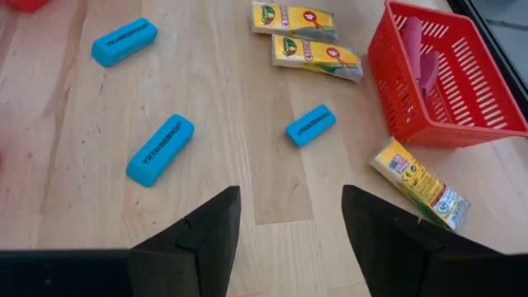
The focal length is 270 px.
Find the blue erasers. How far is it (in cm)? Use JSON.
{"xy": [161, 148], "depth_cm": 20.0}
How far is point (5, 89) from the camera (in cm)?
20.0
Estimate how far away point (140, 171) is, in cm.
19.1
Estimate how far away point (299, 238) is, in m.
0.21
